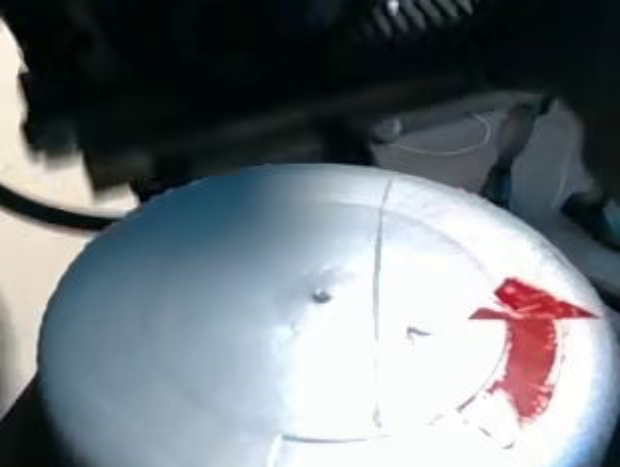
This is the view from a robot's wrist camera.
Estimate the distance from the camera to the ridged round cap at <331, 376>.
3.2 inches or so.
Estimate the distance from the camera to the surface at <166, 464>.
2.9 inches or so.
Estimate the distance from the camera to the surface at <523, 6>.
4.6 inches or so.
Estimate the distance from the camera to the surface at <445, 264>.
3.7 inches or so.
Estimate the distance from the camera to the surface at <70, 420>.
3.0 inches or so.
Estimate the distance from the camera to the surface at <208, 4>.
4.3 inches or so.
